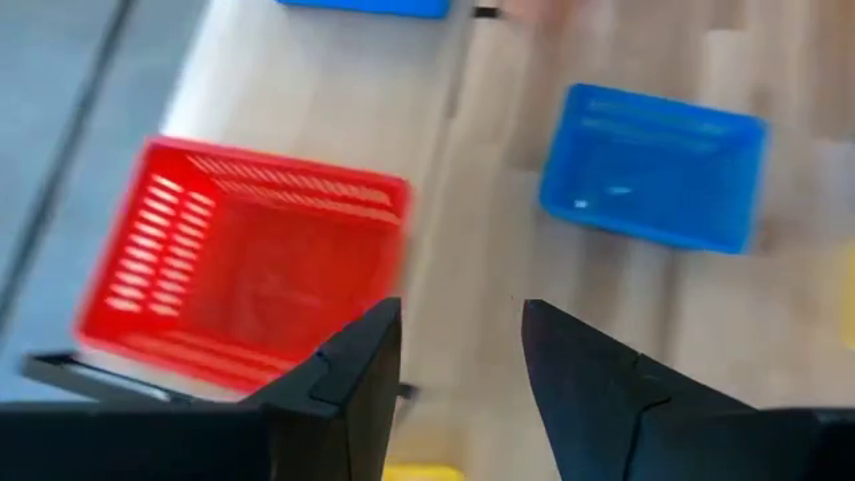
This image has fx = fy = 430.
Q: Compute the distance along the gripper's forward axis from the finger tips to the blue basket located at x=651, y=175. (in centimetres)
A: 30.0
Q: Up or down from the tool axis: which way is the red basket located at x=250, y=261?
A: down
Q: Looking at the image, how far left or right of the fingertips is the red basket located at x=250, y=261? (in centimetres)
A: left by 15.6
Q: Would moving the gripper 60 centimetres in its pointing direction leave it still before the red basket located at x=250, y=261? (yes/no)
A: No
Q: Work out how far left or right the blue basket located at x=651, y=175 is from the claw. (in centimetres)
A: right by 19.3
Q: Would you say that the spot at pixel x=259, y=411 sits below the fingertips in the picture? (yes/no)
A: Yes
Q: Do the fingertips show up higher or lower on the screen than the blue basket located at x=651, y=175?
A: Lower
